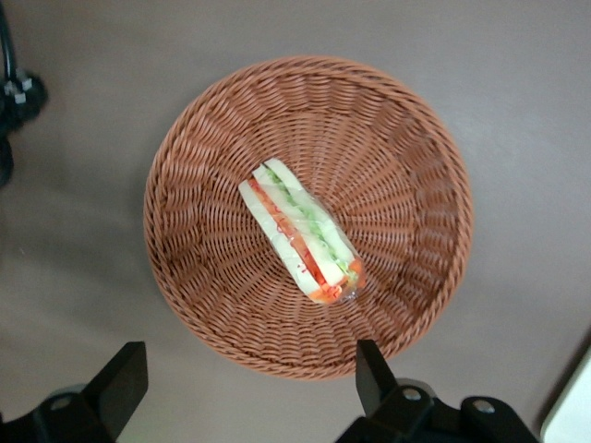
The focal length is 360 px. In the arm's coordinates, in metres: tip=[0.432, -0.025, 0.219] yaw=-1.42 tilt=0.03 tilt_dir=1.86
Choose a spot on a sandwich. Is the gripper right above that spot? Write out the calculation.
Sandwich: at (304, 238)
Going straight down, the gripper lands at: (285, 272)
Offset right in the image ~ 0.015 m
Offset up in the image ~ 0.025 m
Image right, in the arm's axes = (cos(yaw), sin(yaw)) = (cos(-1.42), sin(-1.42)) = (0.150, -0.989)
Image up, in the arm's axes = (-sin(yaw), cos(yaw)) = (0.989, 0.150)
Move = offset right * image right + offset up * image up = 0.015 * (0.150, -0.989) + 0.025 * (0.989, 0.150) = (0.027, -0.011) m
New position = tip + move = (0.432, -0.025) + (0.027, -0.011) = (0.459, -0.036) m
Length of the move = sqrt(0.027**2 + (-0.011)**2) = 0.029 m
Lined up (within 0.02 m)? 0.029 >= 0.02, so no
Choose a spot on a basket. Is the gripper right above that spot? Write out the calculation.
Basket: at (202, 277)
Going straight down, the gripper lands at: (285, 272)
Offset right in the image ~ -0.089 m
Offset up in the image ~ -0.033 m
Image right, in the arm's axes = (cos(yaw), sin(yaw)) = (cos(-1.42), sin(-1.42)) = (0.150, -0.989)
Image up, in the arm's axes = (-sin(yaw), cos(yaw)) = (0.989, 0.150)
Move = offset right * image right + offset up * image up = -0.089 * (0.150, -0.989) + (-0.033) * (0.989, 0.150) = (-0.046, 0.083) m
New position = tip + move = (0.432, -0.025) + (-0.046, 0.083) = (0.386, 0.058) m
Length of the move = sqrt((-0.046)**2 + 0.083**2) = 0.095 m
Lined up (within 0.02 m)? 0.095 >= 0.02, so no
